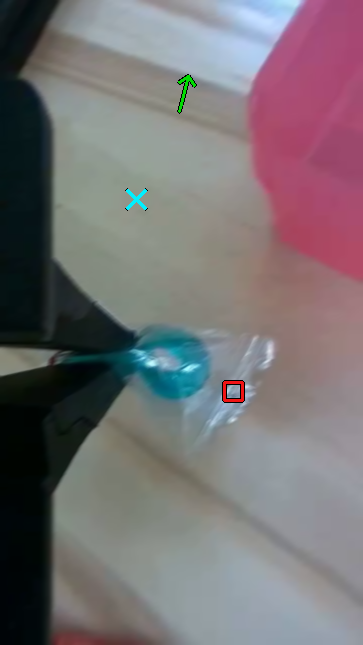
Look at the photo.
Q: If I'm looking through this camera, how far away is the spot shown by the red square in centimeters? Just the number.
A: 13.9
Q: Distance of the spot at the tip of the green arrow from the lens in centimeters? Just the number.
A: 16.4
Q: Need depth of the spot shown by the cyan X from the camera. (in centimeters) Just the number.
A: 16.2
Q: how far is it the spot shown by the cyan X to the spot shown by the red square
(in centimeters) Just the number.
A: 10.4
